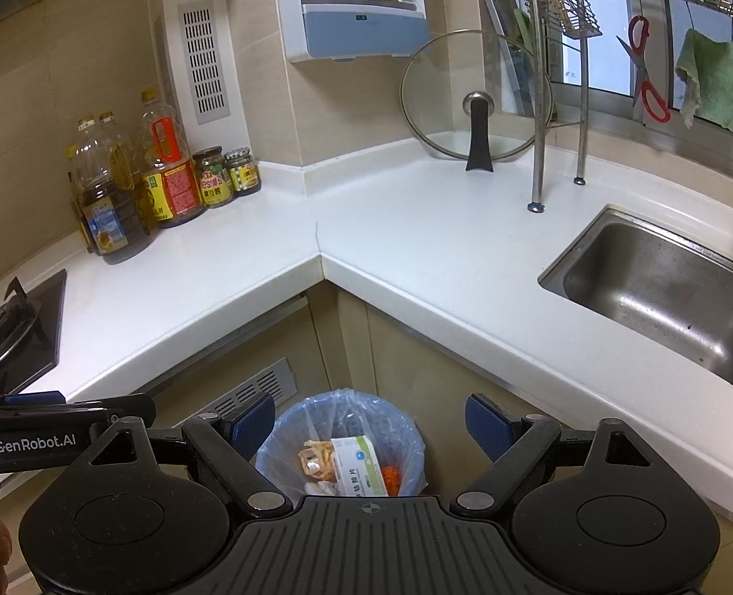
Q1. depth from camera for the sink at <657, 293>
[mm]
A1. It's 515 mm away.

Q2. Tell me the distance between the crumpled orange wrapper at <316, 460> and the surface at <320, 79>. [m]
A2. The distance is about 0.677 m.

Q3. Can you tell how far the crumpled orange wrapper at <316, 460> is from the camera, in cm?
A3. 55.1 cm from the camera.

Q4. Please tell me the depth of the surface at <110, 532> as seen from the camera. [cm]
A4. Somewhere near 3.8 cm.

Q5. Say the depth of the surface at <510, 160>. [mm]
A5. Close to 762 mm.

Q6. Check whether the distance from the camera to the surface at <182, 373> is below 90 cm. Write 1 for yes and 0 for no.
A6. 1

